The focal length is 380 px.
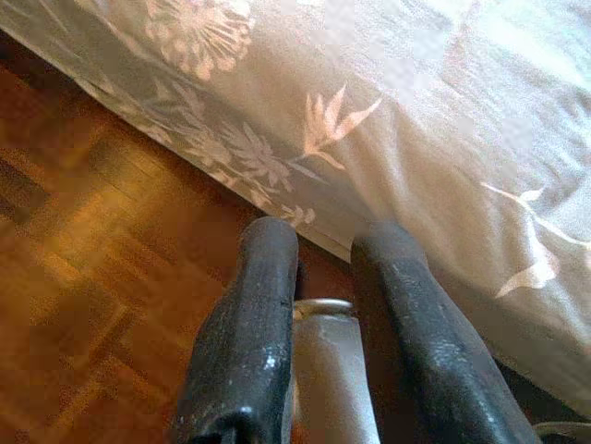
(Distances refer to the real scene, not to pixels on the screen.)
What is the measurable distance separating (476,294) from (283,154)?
0.665ft

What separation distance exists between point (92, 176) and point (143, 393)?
1.307 feet

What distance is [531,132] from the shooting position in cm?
29.3

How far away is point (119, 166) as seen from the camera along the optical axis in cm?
69.0

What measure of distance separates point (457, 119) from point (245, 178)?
0.722 ft

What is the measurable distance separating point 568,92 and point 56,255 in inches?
29.99

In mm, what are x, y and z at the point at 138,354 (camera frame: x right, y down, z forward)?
(-271, 229, 642)

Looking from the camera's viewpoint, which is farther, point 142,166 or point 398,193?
point 142,166

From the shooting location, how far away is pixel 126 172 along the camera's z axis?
2.261ft

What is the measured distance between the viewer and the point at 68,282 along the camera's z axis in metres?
0.656

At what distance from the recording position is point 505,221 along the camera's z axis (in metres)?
0.290

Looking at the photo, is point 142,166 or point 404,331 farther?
point 142,166

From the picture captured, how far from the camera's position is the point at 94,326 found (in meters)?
0.645

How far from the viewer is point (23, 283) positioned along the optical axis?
651 millimetres

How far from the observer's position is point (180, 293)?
2.179 feet

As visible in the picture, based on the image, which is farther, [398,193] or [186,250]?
[186,250]

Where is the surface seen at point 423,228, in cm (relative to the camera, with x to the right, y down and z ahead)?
(10.5, 0.5, 30.6)

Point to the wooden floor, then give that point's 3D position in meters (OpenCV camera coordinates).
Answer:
(93, 231), at (-0.366, 0.017, 0.672)
